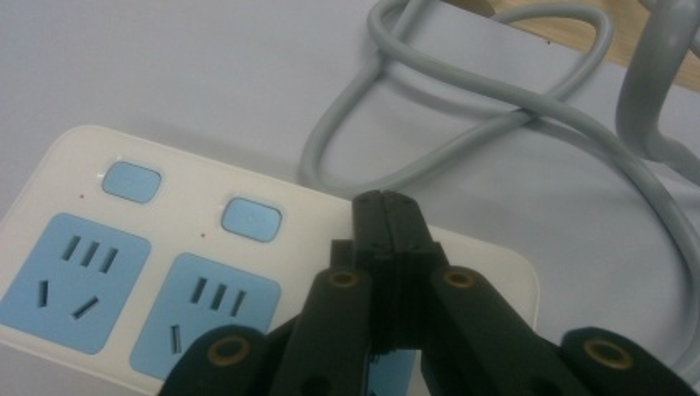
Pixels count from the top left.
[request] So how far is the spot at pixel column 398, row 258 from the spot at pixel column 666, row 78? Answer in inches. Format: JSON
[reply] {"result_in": 2.4}
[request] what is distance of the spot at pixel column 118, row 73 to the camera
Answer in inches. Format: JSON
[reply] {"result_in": 6.4}
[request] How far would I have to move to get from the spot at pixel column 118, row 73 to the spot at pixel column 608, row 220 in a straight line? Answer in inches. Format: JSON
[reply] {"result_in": 8.8}
